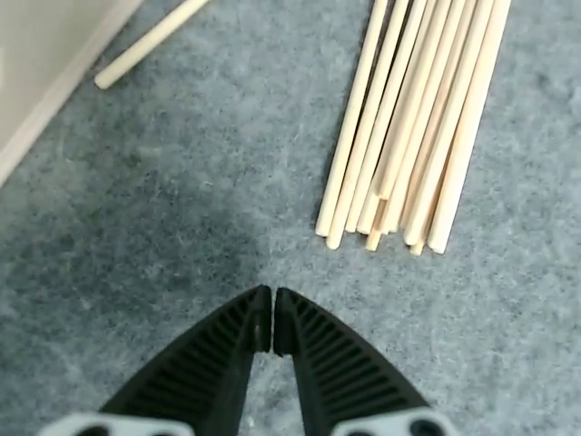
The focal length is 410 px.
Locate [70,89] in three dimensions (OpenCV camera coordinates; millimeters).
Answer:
(-89, -50, 159)

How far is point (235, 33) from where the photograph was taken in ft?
0.568

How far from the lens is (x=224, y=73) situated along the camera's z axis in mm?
169

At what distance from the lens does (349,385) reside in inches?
3.46

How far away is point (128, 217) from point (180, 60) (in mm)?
68

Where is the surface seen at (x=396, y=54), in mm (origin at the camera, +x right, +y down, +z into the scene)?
(42, -72, 180)

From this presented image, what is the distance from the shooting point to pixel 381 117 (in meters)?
0.170

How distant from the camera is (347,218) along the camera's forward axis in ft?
0.526

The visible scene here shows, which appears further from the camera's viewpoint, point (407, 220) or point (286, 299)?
point (407, 220)

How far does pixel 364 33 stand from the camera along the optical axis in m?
0.179

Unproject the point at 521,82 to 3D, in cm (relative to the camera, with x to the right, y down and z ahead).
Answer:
(9.8, -6.1, 18.3)

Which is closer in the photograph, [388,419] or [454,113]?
[388,419]

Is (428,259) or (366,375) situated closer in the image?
(366,375)

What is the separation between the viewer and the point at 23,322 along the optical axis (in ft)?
0.476

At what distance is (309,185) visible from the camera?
16.4cm

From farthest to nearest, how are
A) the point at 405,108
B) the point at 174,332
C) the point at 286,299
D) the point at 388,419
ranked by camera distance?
the point at 405,108
the point at 174,332
the point at 286,299
the point at 388,419

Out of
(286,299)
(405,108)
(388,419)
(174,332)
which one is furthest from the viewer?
(405,108)

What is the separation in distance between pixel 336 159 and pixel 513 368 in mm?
106

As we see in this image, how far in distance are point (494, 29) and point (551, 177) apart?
0.231 ft

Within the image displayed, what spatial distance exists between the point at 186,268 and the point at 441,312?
0.100 metres

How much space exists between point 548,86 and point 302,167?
0.118 m

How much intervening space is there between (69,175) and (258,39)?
0.306ft

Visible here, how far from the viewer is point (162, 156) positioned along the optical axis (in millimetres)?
160
